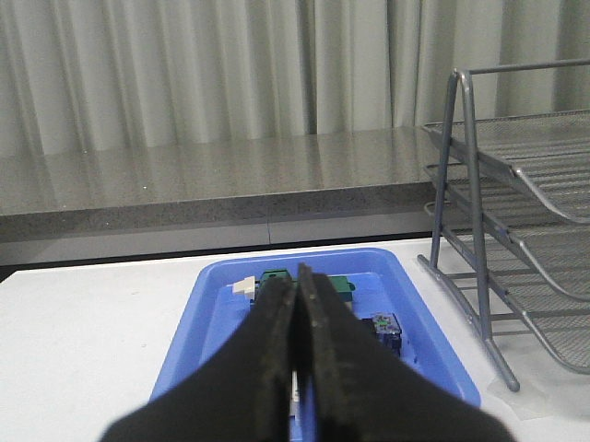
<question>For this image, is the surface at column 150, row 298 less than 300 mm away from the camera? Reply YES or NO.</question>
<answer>NO</answer>
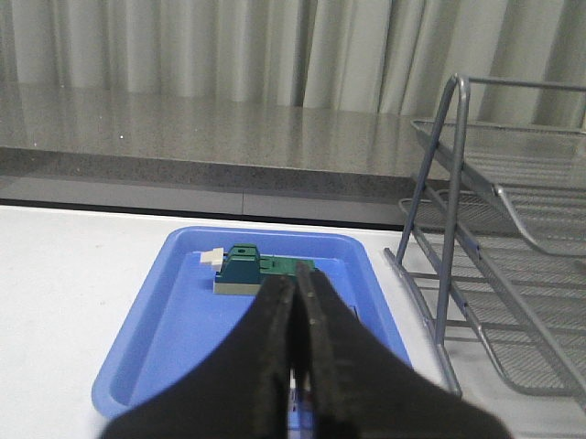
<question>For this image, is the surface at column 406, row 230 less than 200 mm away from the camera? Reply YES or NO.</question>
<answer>NO</answer>
